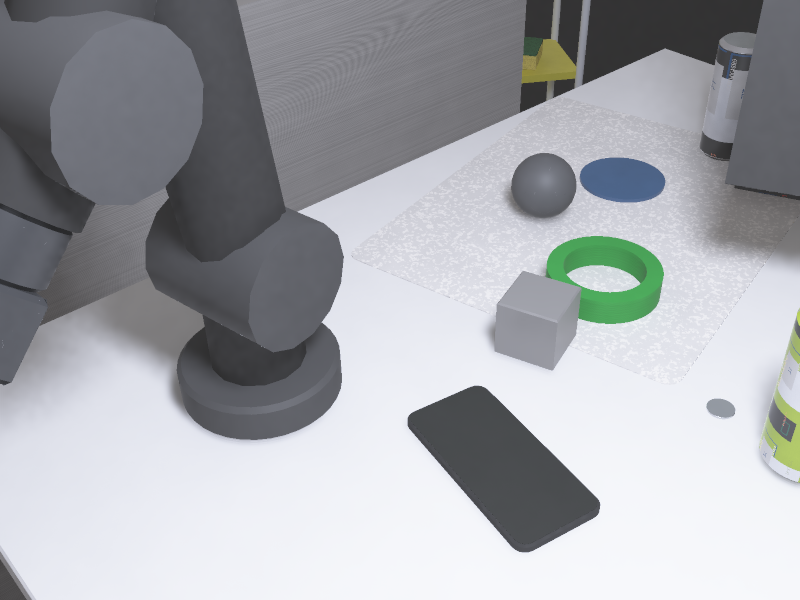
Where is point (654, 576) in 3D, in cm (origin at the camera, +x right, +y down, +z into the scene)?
(17.1, 18.5, 64.0)

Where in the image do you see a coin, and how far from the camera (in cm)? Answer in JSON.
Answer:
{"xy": [720, 408], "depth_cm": 76.4}

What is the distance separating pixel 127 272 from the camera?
4.098 feet

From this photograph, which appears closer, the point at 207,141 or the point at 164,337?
the point at 207,141

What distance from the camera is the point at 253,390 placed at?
743mm

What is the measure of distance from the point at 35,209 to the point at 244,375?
268 millimetres

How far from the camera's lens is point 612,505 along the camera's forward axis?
68.9 cm

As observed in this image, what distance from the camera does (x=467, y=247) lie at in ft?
3.135

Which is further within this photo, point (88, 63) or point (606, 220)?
point (606, 220)

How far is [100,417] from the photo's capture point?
2.535ft

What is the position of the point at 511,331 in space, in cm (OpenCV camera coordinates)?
(9.4, 2.6, 80.2)

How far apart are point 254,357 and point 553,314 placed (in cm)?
24.4

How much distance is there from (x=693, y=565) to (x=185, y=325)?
1.565ft

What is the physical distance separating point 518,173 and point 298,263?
1.174 feet

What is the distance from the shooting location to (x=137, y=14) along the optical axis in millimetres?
510

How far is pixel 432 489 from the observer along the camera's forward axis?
0.705 m

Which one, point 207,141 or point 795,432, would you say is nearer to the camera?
point 207,141

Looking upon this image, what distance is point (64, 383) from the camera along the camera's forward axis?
31.76 inches
